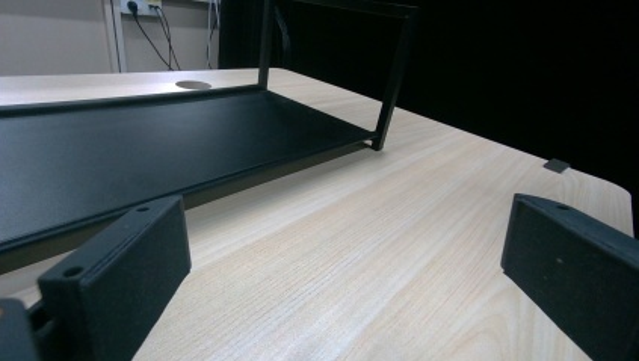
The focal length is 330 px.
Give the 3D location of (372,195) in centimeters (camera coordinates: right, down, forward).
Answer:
(4.4, 1.2, 27.2)

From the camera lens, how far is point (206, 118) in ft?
1.09

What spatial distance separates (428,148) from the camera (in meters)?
0.39

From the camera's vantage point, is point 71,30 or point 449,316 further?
point 71,30

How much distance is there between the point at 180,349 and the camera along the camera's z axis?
0.441ft

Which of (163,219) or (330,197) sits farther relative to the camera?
(330,197)

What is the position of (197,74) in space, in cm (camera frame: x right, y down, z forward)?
(-19.8, -17.1, 52.9)

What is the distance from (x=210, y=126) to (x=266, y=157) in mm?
81

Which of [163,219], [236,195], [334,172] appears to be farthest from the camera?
[334,172]

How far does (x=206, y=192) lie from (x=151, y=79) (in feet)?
1.05

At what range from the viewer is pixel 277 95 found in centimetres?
43.7

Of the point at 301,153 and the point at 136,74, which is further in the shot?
the point at 136,74

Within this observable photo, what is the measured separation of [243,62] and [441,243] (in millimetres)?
1385

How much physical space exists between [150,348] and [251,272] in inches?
2.29

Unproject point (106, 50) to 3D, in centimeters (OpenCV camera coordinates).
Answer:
(-90.3, -55.1, 138.1)

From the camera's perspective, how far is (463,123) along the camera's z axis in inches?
40.19

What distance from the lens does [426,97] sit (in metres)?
1.08

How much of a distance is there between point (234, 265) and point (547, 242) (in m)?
0.15

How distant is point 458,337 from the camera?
160 millimetres

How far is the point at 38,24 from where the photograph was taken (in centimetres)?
118.7

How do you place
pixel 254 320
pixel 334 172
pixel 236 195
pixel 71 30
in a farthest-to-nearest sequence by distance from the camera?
pixel 71 30 > pixel 334 172 > pixel 236 195 > pixel 254 320

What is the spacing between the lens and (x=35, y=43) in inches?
47.27

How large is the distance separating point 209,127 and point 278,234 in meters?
0.16
